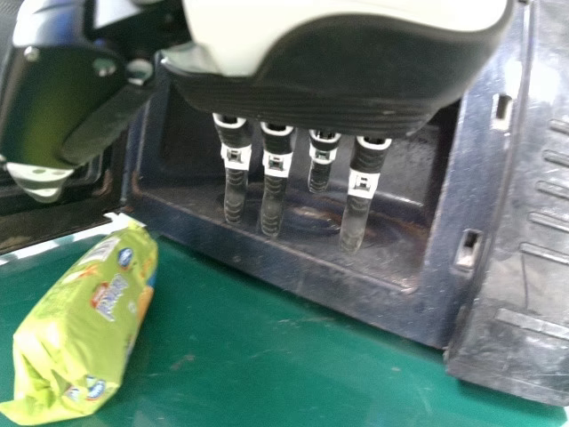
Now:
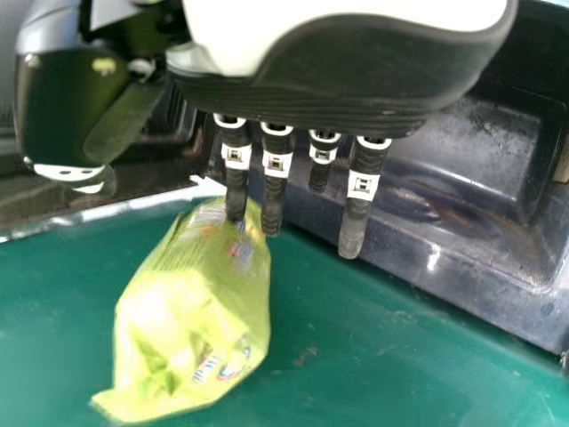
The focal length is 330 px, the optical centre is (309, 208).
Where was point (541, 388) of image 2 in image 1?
[421, 381]
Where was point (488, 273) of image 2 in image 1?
[358, 279]
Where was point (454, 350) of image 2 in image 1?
[330, 351]
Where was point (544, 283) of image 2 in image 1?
[414, 283]
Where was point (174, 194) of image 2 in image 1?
[90, 231]
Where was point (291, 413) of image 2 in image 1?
[161, 405]
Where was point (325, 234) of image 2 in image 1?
[220, 256]
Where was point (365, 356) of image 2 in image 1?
[238, 360]
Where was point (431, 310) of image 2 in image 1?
[317, 317]
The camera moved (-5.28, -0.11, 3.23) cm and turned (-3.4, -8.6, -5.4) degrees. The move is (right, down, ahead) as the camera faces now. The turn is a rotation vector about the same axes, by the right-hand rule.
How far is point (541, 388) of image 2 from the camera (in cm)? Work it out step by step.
Match in image 1: (421, 381)
Lens distortion: too large to triangulate
Estimated depth ≈ 15.8 cm
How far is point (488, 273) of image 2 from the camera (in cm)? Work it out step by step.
Match in image 1: (358, 279)
Lens distortion: too large to triangulate
Estimated depth ≈ 20.4 cm
